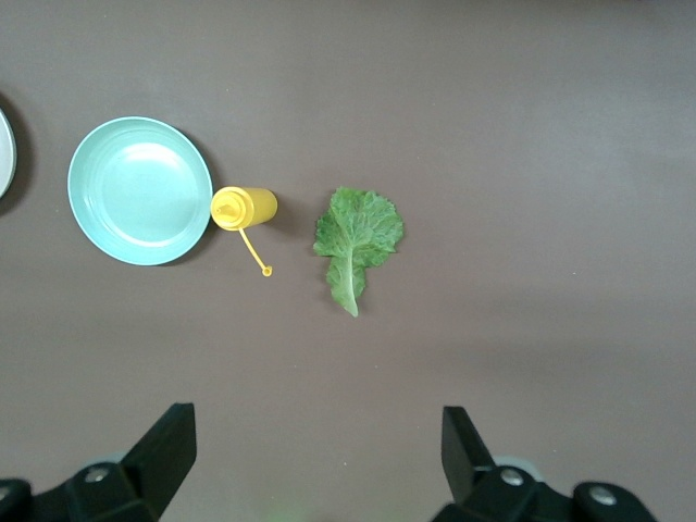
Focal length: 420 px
Q: Does the mint-green plate located at [138, 178] fit in 300 mm of space side to side?
A: yes
Q: The mint-green plate located at [138, 178] and the yellow squeeze bottle located at [237, 207]: which one is nearer to the camera?
A: yellow squeeze bottle
